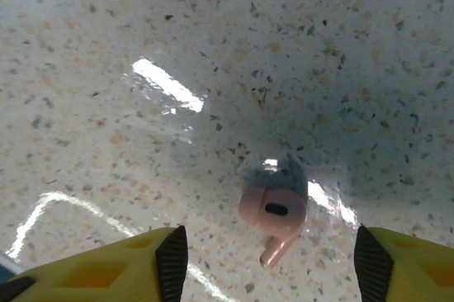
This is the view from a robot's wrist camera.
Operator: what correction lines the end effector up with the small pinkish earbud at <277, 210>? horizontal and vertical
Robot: 2 millimetres to the right, 4 millimetres up
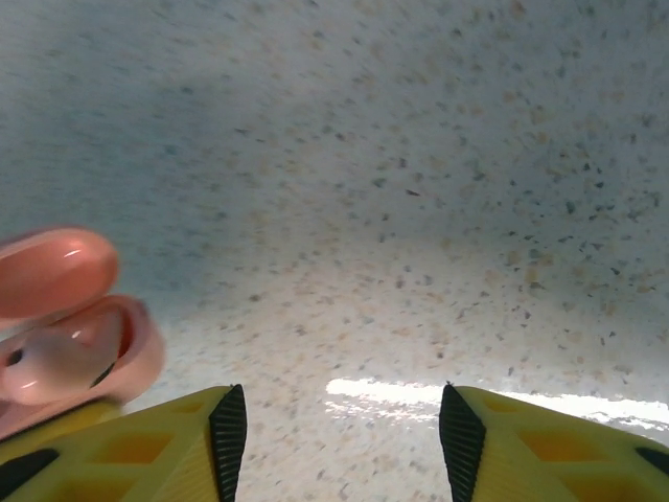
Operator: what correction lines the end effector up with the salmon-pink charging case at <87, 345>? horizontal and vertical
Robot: 61 millimetres to the left, 9 millimetres up
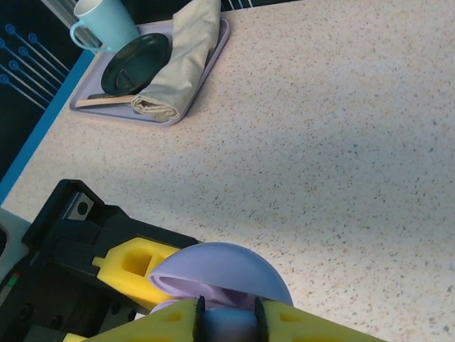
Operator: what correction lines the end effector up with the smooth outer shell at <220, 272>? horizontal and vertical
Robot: 3 millimetres to the left, 12 millimetres up
